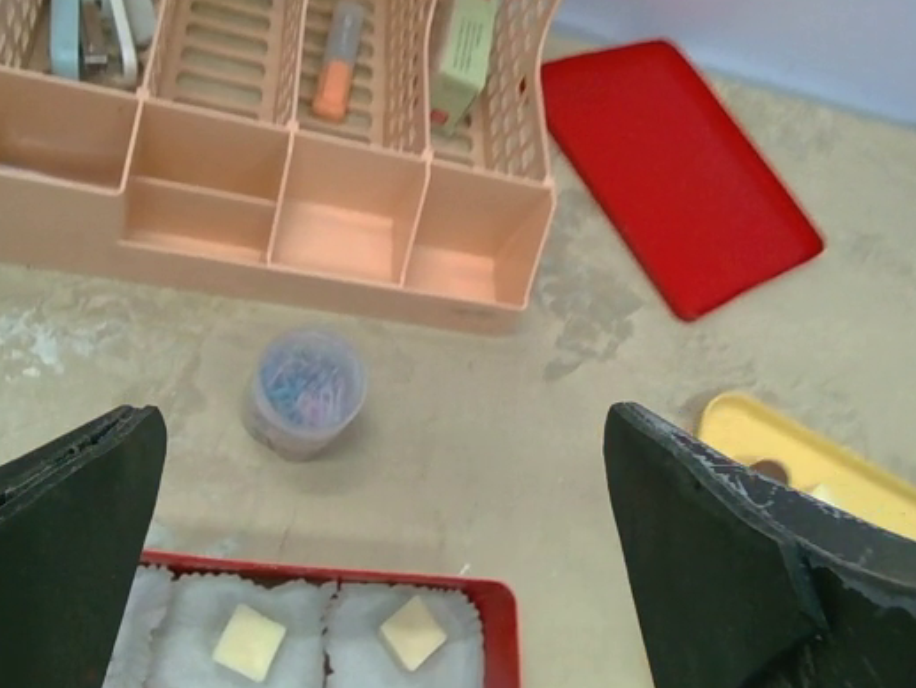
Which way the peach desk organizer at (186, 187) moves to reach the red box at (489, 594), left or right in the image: right.
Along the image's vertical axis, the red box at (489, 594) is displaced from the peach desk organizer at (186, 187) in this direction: down.
